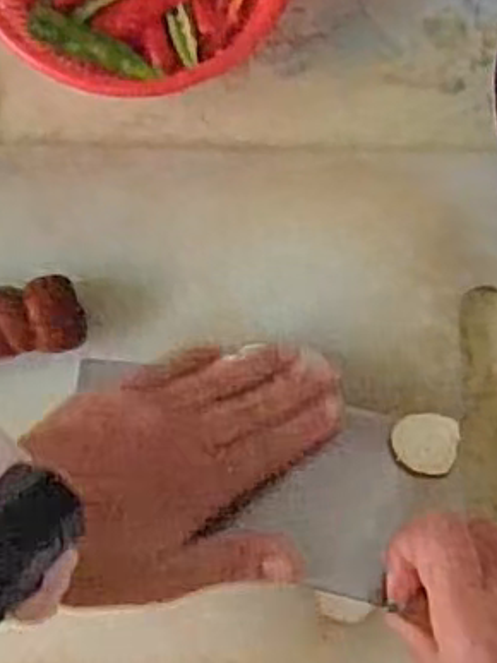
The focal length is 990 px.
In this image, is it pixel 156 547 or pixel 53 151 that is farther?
pixel 53 151

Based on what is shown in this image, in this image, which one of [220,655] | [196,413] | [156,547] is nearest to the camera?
[156,547]

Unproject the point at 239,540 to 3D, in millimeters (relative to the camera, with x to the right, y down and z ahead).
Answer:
(-4, 84, 394)

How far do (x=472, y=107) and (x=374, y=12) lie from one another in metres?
0.077

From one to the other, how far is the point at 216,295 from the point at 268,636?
7.16 inches

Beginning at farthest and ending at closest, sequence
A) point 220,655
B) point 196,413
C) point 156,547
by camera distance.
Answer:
point 220,655 → point 196,413 → point 156,547

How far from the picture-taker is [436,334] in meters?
0.535

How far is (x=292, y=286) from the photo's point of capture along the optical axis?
1.758 ft

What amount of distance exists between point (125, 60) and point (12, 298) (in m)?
0.148

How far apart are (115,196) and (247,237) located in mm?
74

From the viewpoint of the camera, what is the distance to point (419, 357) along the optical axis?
0.531 m

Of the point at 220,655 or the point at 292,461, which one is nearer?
the point at 292,461

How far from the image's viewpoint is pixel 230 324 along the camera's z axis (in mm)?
527

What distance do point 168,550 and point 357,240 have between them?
0.228 metres

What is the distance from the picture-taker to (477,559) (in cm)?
38.0

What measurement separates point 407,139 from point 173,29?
0.141 metres

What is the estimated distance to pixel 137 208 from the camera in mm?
536

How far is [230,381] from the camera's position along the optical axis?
1.524 feet

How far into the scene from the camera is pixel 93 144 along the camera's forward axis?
54.4 centimetres

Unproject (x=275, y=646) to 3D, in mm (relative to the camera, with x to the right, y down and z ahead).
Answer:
(14, 165, 512)

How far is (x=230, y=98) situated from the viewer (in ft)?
1.817

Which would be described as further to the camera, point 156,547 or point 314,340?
point 314,340

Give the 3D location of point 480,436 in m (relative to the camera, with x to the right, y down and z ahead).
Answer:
(0.126, 0.057, 0.538)
